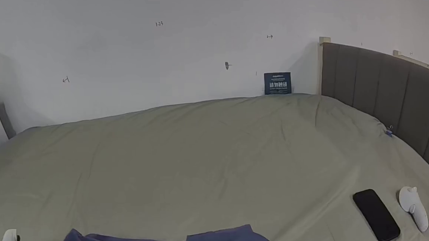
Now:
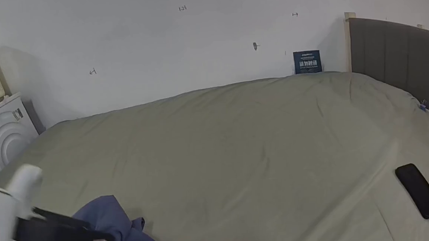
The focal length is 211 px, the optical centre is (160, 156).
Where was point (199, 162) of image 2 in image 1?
[160, 180]
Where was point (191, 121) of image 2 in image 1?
[156, 138]
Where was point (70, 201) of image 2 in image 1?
[34, 211]
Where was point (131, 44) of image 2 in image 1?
[105, 55]
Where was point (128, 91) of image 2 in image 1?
[99, 102]
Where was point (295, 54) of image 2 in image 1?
[266, 75]
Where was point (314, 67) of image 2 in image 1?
[284, 88]
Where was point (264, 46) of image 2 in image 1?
[235, 65]
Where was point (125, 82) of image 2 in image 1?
[97, 93]
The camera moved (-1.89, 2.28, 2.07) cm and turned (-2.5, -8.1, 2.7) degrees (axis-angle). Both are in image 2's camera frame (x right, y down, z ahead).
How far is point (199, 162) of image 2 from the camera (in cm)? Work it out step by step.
Same point in image 1: (160, 180)
Lens distortion: small
Corrected for the turn = (160, 180) rotated by (2.5, 8.1, -2.7) degrees = (191, 170)
Shift in x = 191 - 199 = -8 px, too small to triangulate
Depth by eye ≈ 54.3 cm
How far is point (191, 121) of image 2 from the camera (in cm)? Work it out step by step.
Same point in image 1: (156, 138)
Lens distortion: small
Corrected for the turn = (156, 138) rotated by (2.5, 8.1, -2.7) degrees = (185, 128)
Shift in y = 128 - 121 = 7 px, too small to triangulate
Depth by eye ≈ 76.7 cm
